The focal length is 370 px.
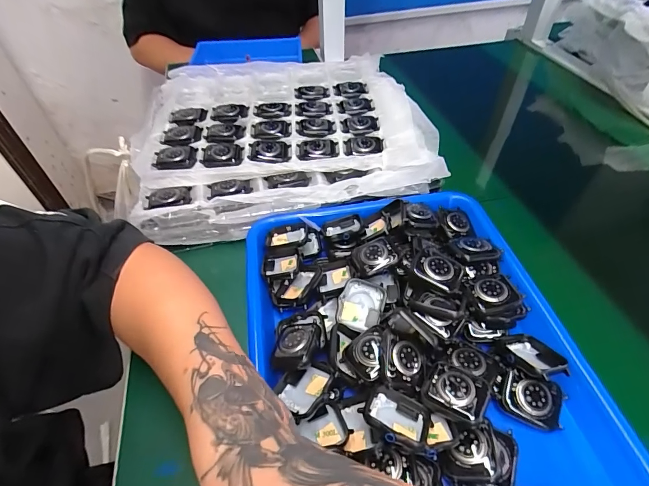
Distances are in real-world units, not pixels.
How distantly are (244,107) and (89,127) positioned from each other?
1065 mm

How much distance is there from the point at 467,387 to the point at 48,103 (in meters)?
1.516

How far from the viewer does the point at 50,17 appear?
1.094m

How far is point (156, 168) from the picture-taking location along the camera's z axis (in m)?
0.418

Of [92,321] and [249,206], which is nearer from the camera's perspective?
[92,321]

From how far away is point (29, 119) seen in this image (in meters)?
1.138

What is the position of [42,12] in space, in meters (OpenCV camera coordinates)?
(-0.822, -0.673, 1.081)

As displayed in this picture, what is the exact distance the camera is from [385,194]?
409mm

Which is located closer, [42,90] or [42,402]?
[42,402]

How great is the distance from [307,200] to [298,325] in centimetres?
13.6

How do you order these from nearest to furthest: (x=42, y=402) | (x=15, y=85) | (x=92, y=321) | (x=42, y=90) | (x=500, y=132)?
(x=92, y=321), (x=42, y=402), (x=500, y=132), (x=15, y=85), (x=42, y=90)

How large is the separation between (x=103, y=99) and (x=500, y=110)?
48.83 inches

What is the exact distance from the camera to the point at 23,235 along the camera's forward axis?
252 mm

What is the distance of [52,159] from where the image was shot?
1.233 m

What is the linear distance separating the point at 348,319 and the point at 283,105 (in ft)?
1.066

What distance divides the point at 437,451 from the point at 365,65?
1.683 feet

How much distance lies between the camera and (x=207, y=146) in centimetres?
44.2

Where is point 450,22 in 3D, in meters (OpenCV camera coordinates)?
(0.430, -0.754, 1.268)

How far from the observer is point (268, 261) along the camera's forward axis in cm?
37.5

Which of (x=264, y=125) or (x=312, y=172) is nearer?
(x=312, y=172)

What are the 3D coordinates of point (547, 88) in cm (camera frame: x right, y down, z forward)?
(46.3, -32.0, 77.0)

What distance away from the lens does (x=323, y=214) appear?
402 millimetres

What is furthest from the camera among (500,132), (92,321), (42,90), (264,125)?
(42,90)
